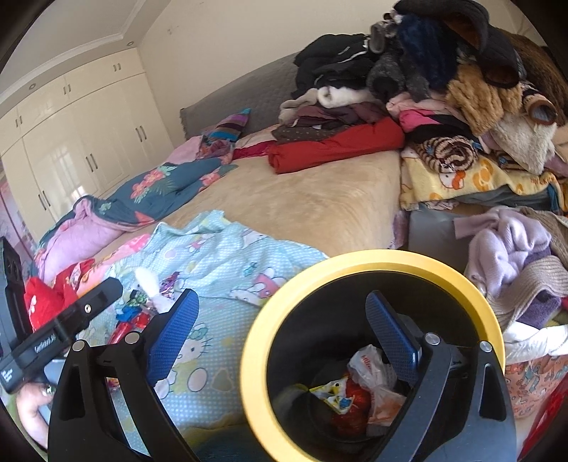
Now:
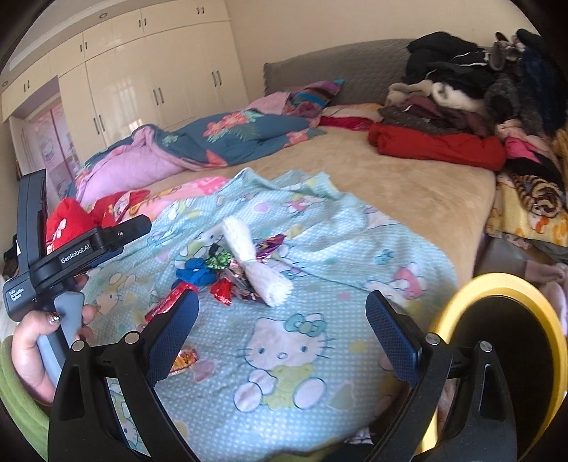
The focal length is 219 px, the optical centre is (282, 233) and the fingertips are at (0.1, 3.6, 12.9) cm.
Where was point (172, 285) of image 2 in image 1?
[116, 326]
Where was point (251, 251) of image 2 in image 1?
[156, 289]
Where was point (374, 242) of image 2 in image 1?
[244, 259]
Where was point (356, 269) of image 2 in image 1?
[228, 284]
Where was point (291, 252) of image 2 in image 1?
[186, 283]
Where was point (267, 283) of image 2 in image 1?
[163, 308]
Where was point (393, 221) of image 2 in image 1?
[262, 236]
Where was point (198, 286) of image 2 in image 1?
[130, 322]
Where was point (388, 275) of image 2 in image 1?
[250, 282]
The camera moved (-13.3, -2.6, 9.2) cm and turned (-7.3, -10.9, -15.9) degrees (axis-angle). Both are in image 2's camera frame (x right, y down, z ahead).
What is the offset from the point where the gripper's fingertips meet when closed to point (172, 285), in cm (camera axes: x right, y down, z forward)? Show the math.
In image 1: (116, 326)
Lens distortion: too large to triangulate
Depth ≈ 29.9 cm
Right of the camera ≈ -16.9 cm
Down from the camera ≈ 8.1 cm
From the fingertips = (right, down, depth) - fingertips = (-16.9, 8.1, 29.9) - (0.1, 3.6, 12.9) = (-17.0, 4.5, 17.0) cm
Between the fingers? no
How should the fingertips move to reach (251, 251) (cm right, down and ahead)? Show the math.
In image 1: (156, 289)
Lens distortion: too large to triangulate
Depth ≈ 29.4 cm
Right of the camera = (x - centre x) × depth / focal length = (251 - 282) × 29.4 / 219 = -4.2 cm
Down from the camera = (y - centre y) × depth / focal length = (251 - 233) × 29.4 / 219 = 2.4 cm
From the fingertips = (right, down, depth) - fingertips = (-4.2, 2.4, 29.4) - (0.1, 3.6, 12.9) = (-4.3, -1.2, 16.5) cm
Between the fingers? no
